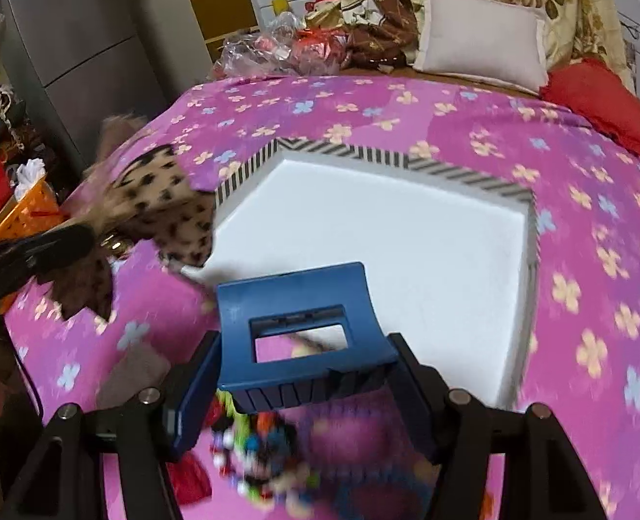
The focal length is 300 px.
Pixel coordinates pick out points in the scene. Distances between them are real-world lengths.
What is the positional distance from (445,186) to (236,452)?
12.50 inches

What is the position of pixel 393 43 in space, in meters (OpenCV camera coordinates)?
(0.221, -0.613, 0.668)

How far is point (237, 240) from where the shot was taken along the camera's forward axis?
314 mm

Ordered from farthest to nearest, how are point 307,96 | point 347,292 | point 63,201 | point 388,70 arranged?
point 63,201 → point 388,70 → point 307,96 → point 347,292

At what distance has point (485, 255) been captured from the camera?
0.248m

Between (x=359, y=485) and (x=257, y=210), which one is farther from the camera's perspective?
(x=257, y=210)

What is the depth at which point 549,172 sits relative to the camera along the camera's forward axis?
1.022 ft

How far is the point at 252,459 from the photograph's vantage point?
0.160 m

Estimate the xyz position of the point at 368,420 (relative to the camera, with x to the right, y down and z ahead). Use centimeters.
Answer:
(3.5, 11.0, 18.3)

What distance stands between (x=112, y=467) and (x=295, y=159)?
41.7 cm

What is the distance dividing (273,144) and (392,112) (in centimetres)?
22.8

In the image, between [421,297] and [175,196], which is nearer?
[175,196]

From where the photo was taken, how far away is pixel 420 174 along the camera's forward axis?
31.1cm

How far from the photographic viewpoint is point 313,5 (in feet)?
2.708

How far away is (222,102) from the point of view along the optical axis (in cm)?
64.3

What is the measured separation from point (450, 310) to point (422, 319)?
0.081 feet

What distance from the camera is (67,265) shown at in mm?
110

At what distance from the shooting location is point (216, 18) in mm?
977

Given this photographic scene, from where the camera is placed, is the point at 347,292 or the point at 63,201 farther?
the point at 63,201

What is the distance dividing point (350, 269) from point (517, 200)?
0.250 metres

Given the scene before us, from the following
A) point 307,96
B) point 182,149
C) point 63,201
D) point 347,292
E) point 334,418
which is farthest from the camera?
point 63,201

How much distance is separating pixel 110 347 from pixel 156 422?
26.1 cm

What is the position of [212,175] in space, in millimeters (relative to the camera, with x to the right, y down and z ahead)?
(-158, -126, 411)
